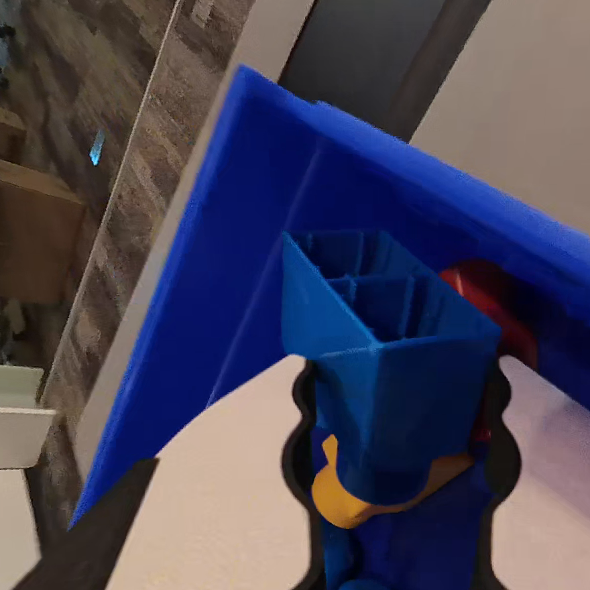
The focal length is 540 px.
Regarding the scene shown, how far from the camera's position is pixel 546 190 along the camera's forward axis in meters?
0.181

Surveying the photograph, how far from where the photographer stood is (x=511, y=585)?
6.1cm

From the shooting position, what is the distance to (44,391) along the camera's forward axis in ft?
10.778

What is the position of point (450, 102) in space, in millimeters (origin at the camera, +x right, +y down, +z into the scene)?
(65, -75, 225)

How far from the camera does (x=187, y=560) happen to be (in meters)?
0.073

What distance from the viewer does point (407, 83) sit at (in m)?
0.248

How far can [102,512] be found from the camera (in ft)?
0.277

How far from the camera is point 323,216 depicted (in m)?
0.163

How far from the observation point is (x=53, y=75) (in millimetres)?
3964

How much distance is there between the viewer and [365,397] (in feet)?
0.381
